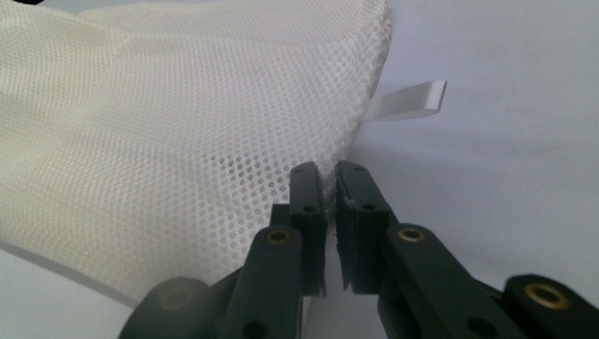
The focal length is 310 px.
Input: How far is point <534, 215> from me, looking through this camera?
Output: About 14.7 centimeters
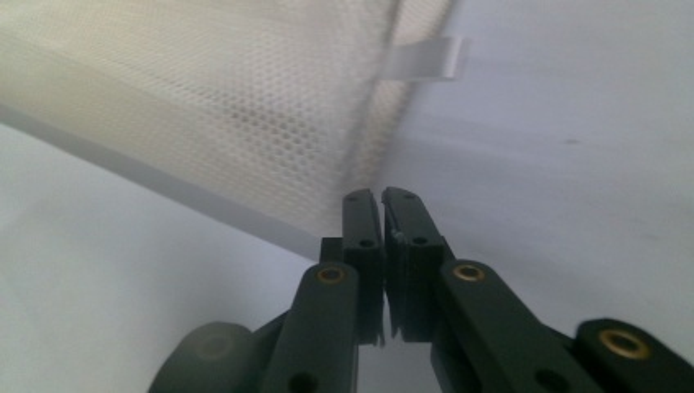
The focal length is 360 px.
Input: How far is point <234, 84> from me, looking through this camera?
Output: About 18.7 centimeters
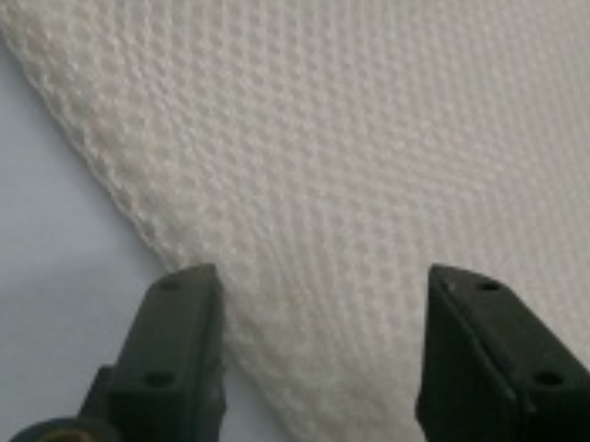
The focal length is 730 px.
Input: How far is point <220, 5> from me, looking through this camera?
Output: About 14.2 centimeters
